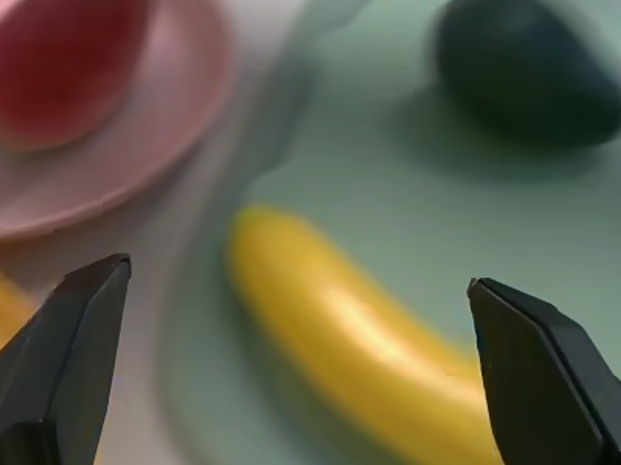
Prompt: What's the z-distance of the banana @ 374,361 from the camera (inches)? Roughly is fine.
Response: The depth is 7 in.

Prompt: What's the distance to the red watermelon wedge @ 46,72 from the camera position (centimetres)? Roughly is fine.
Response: Depth: 21 cm.

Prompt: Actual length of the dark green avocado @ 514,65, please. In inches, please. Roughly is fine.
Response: Maybe 3 in.

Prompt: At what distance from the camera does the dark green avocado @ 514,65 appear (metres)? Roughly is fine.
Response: Close to 0.24 m.

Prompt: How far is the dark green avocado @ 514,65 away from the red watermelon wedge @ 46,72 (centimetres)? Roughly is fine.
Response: That's roughly 18 cm.

